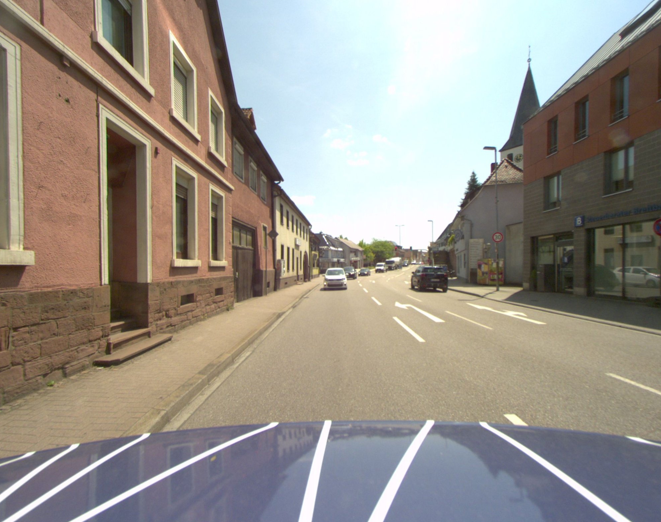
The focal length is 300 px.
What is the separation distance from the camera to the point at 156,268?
578 cm

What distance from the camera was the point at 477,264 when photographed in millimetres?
24066

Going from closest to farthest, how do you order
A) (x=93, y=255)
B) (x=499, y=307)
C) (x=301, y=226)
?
(x=93, y=255), (x=499, y=307), (x=301, y=226)

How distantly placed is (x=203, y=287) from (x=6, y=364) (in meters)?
4.85

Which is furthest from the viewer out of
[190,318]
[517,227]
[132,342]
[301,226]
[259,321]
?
[301,226]

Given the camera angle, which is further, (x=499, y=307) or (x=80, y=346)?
(x=499, y=307)

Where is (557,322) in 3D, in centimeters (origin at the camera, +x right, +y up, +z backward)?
(647, -176, -867)

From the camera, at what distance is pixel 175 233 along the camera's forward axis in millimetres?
7438

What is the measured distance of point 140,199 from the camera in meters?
5.36

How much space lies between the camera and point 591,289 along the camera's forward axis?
1330 centimetres

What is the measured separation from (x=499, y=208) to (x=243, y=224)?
809 inches

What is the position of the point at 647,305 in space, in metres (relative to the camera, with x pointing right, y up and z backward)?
(10.67, -1.50, -10.26)

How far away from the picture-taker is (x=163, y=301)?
19.4ft

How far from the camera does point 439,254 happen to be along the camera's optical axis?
53.2 metres

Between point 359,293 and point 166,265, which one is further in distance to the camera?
point 359,293

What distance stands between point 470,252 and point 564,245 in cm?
939

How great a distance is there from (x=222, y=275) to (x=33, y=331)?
611cm

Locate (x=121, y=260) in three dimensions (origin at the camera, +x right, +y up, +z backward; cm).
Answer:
(-375, 0, -538)

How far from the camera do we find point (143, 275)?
5.36 m

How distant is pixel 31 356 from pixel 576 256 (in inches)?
705

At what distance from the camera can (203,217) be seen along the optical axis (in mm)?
8054

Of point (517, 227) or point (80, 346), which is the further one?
point (517, 227)

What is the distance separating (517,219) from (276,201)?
727 inches
